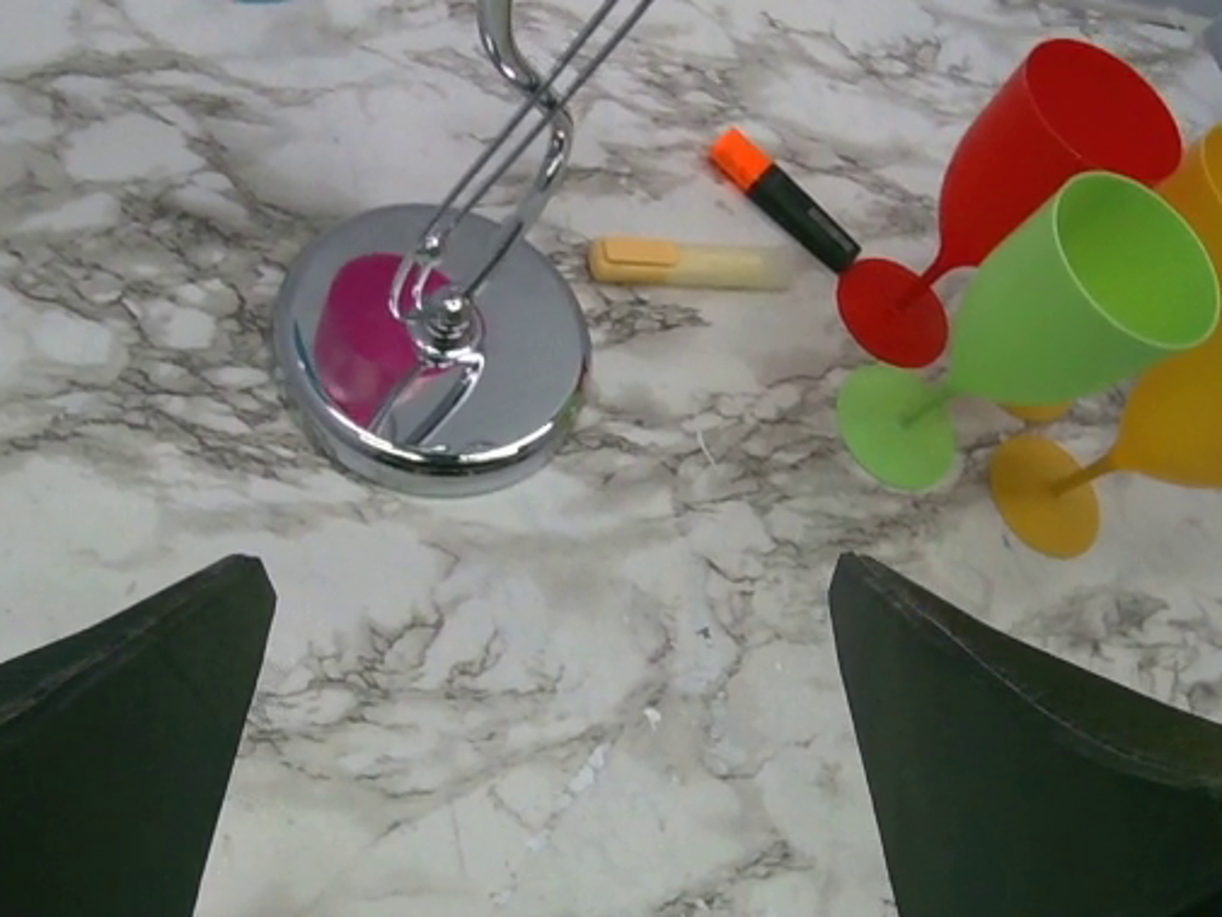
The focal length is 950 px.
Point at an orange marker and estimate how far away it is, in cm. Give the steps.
Position in the image: (739, 156)
Edges: (719, 139), (850, 264)
Span in the image = sqrt((850 - 719)^2 + (264 - 139)^2) = 181 px
Physical span ≈ 10.5 cm
Depth = focal length * physical span / span in the image = 950 * 10.5 / 181 = 55.1 cm
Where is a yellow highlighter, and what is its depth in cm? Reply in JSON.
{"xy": [620, 257], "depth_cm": 48.6}
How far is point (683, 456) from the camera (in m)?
0.469
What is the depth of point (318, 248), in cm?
42.9
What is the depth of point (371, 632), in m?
0.386
